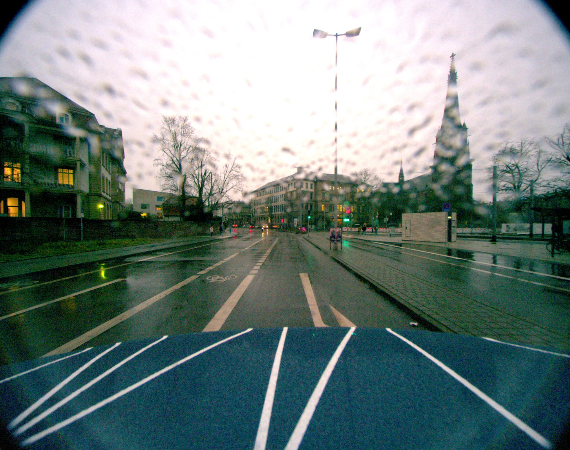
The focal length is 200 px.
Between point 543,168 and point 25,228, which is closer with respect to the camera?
point 25,228

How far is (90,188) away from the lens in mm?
29988

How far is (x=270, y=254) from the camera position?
457 inches

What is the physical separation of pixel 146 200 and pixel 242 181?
61.3 metres

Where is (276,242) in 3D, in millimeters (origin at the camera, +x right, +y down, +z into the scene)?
(-941, 1482, 20184)

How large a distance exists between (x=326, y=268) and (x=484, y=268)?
20.4ft

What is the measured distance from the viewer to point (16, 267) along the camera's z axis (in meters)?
8.29

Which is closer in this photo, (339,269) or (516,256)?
(339,269)

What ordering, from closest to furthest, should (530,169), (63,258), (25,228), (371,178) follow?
(63,258)
(25,228)
(530,169)
(371,178)

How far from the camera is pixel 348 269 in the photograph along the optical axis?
6.85 metres

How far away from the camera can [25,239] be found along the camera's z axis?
18.3m

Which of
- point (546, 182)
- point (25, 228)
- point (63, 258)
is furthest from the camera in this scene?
point (546, 182)

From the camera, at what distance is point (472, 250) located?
13343 mm

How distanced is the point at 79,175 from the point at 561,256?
4699 cm

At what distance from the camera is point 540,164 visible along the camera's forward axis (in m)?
41.9

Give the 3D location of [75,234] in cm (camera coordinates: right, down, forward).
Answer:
(-2141, 78, 2035)

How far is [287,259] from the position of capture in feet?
32.6

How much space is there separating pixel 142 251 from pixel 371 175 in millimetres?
67697

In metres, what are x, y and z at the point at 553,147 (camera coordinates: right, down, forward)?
(52.28, -15.65, 39.19)

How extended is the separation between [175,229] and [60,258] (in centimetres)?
1863

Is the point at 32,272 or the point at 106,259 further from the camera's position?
the point at 106,259

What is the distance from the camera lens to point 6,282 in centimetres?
642

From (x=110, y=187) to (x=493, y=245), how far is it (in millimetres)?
56573
